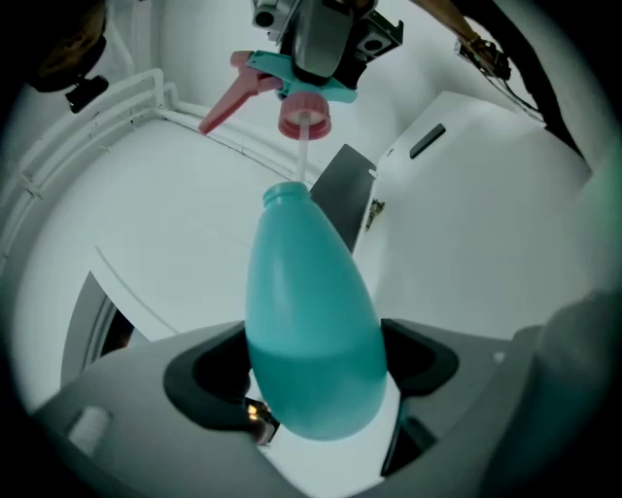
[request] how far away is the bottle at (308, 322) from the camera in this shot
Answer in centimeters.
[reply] 6.7 centimetres from the camera.
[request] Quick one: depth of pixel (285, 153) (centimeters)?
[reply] Looks like 90.3 centimetres.
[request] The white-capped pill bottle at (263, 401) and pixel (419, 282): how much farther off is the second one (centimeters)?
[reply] The camera can't see the white-capped pill bottle from here.
